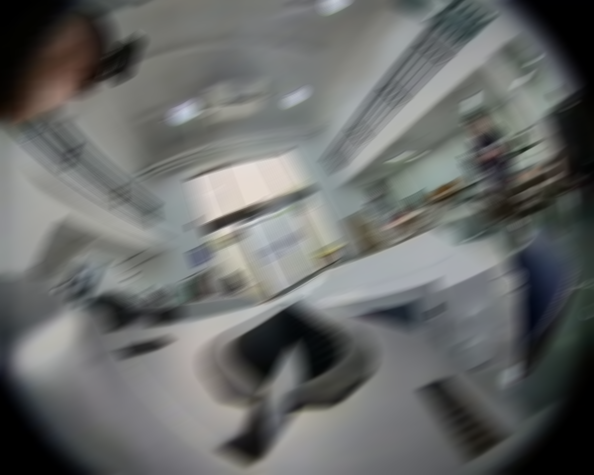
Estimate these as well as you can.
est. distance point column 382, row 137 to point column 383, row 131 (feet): 0.5
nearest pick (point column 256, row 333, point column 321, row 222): point column 256, row 333
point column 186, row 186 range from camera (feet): 10.8
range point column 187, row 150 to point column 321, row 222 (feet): 15.1
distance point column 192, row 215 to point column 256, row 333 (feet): 13.8
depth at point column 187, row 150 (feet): 10.0
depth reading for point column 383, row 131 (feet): 9.0
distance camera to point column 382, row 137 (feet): 9.3
